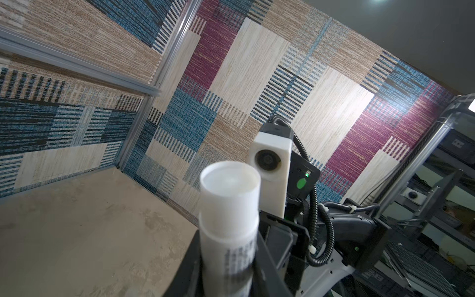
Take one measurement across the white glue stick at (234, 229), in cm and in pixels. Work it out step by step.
Physical size ≈ 2.3 cm
Edges: (199, 228), (257, 230)
Apparent size = √((257 - 199)² + (230 - 228)²) = 58 px
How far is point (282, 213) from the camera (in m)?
0.170
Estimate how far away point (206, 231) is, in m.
0.063
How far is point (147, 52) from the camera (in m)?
0.617
